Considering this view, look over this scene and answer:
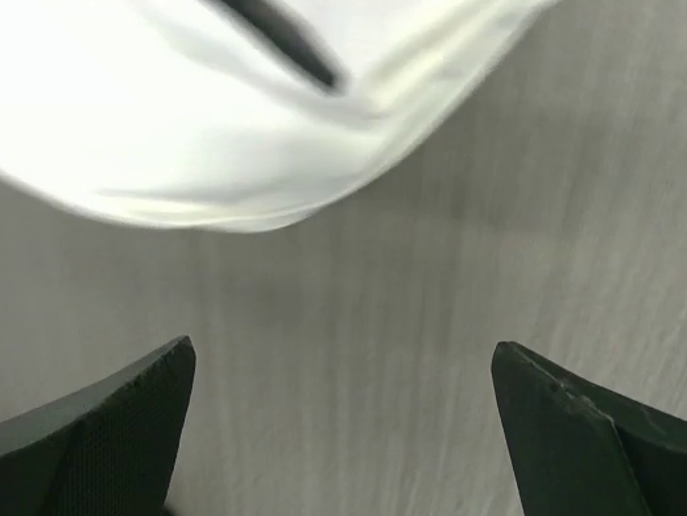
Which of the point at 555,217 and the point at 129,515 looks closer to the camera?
the point at 129,515

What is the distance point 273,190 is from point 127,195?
0.074m

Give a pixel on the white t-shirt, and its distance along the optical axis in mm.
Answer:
[240,110], 213 mm

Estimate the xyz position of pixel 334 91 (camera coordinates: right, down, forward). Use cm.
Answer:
(-0.3, -6.3, 19.9)

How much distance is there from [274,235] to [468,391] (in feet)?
0.370

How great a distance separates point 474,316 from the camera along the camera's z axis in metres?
0.217

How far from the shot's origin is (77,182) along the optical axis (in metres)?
0.249

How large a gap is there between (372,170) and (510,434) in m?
0.116

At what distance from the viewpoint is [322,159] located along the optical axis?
0.211 metres

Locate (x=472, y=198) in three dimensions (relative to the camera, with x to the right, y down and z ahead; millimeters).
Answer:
(50, -23, 199)

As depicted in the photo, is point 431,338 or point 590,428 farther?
point 431,338

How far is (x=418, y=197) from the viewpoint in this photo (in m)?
0.205

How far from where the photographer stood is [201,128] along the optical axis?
8.71 inches

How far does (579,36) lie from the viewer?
168 mm

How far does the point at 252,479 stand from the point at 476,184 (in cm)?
22.0

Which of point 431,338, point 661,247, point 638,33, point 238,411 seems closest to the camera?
point 638,33

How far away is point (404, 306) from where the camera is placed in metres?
0.226

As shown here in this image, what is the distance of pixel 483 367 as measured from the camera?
22.5 centimetres
